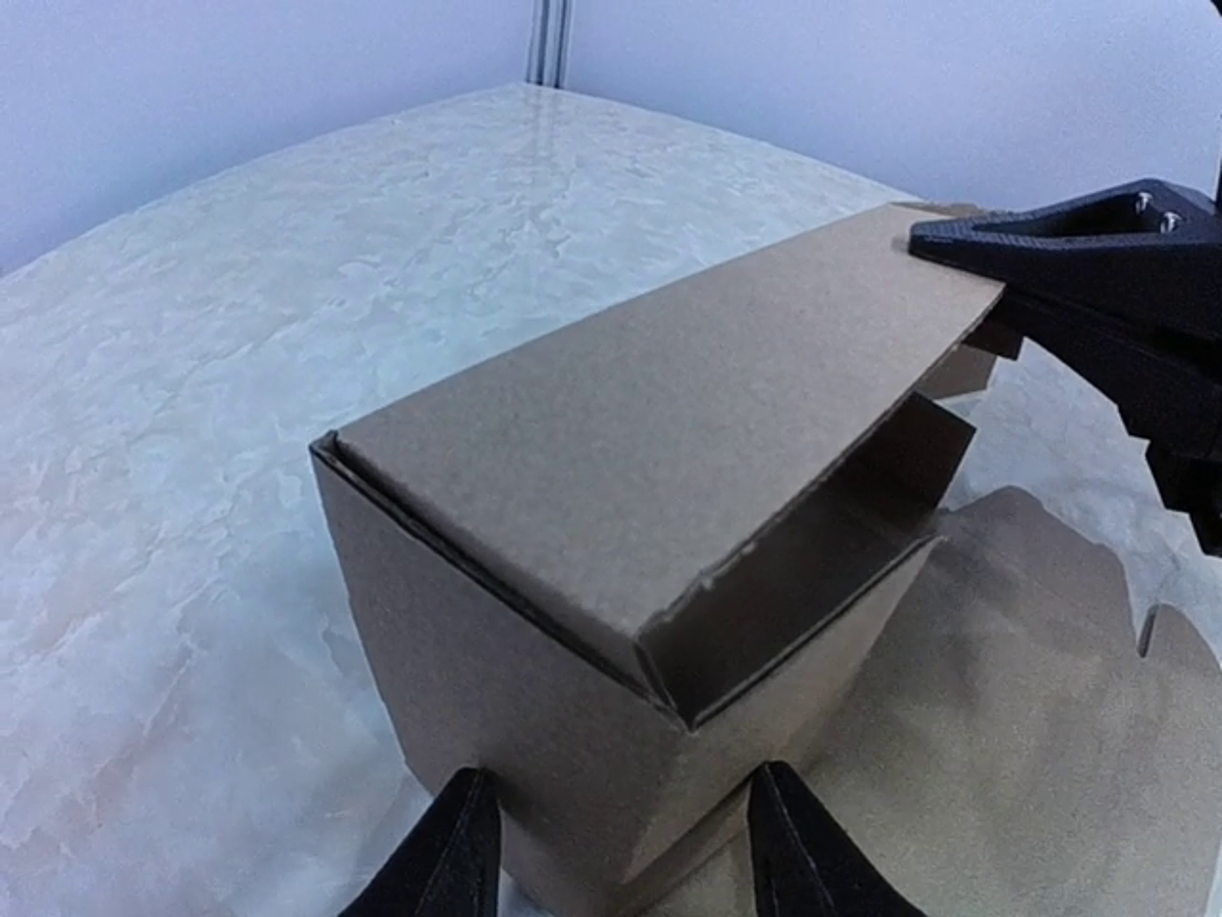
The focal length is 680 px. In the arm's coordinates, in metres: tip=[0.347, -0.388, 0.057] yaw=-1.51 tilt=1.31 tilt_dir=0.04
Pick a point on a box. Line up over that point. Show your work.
Box: pixel (497, 652)
Spot straight below the gripper: (621, 793)
Error right in the picture ≈ -0.017 m
Error up in the picture ≈ 0.001 m
Picture right, in the arm's axes = (cos(yaw), sin(yaw)) = (cos(-1.51), sin(-1.51)) = (0.061, -0.998)
Picture up, in the arm's axes = (-sin(yaw), cos(yaw)) = (0.998, 0.061)
Move = error right × picture right + error up × picture up = -0.017 × (0.061, -0.998) + 0.001 × (0.998, 0.061) = (0.000, 0.017) m
New position = tip + move = (0.347, -0.388) + (0.000, 0.017) = (0.347, -0.371) m
Distance to move = √(0.000² + 0.017²) = 0.017 m
Lined up to begin with (within 0.02 m)? 0.017 < 0.02, so yes
